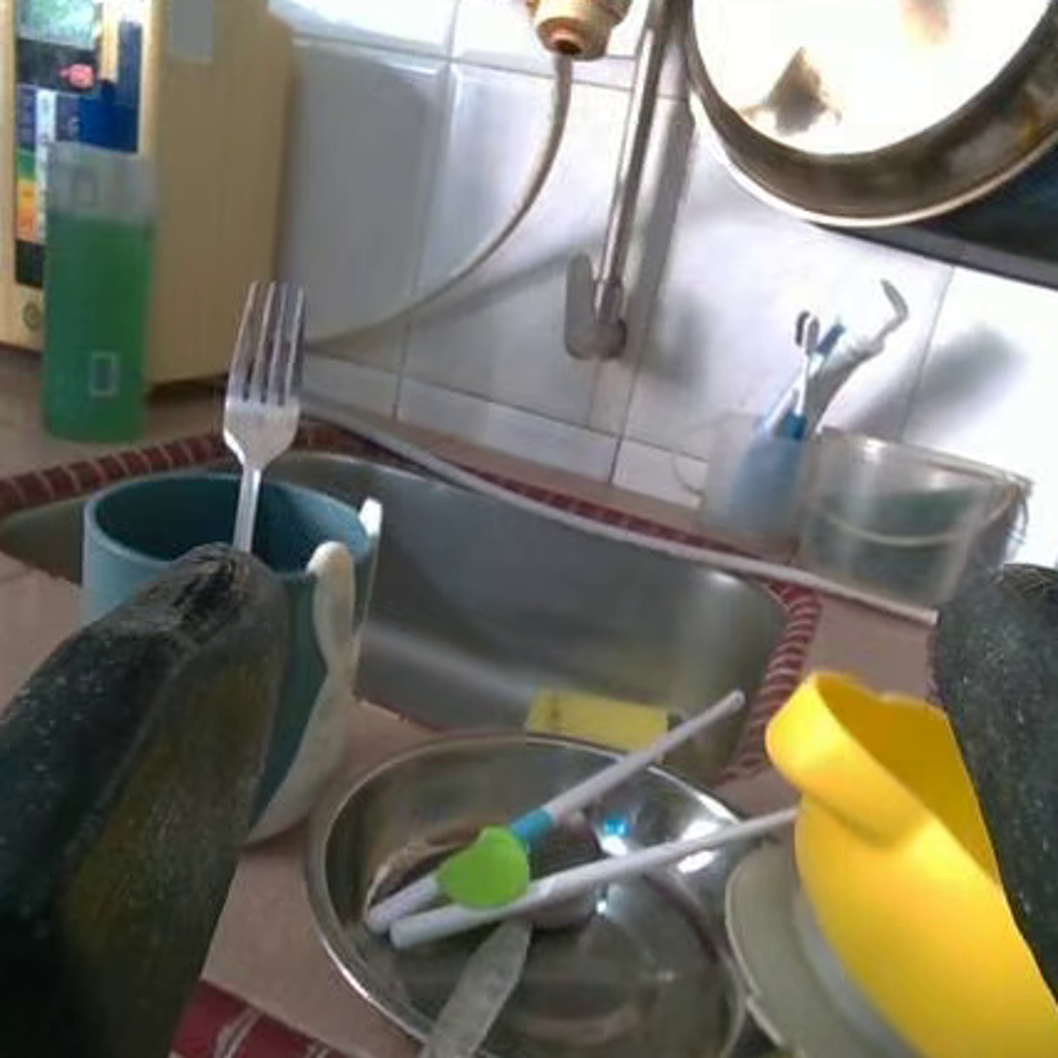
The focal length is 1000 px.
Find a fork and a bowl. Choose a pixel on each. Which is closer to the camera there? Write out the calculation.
Fork: pixel (264, 373), depth ≈ 33.3 cm
Bowl: pixel (900, 872), depth ≈ 21.5 cm
Compare the depths: 21.5 < 33.3
Closer: bowl
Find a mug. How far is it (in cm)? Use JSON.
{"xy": [155, 522], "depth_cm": 30.2}
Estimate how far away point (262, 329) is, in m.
0.337
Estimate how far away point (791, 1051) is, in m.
0.228
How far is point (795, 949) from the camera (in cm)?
24.5
